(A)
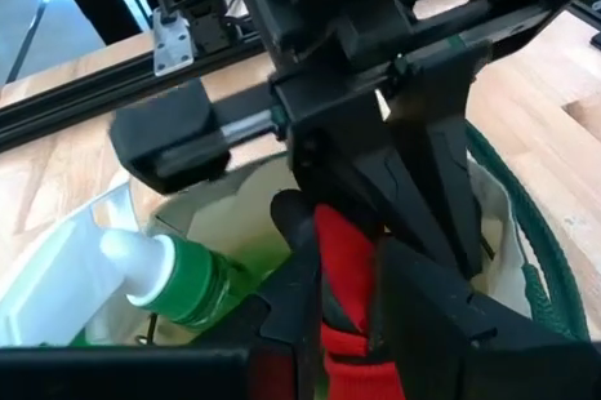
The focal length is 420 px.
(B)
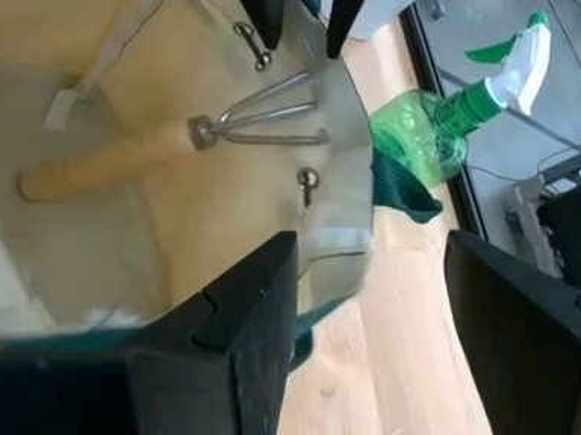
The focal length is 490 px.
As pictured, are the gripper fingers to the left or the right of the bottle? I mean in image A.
Right

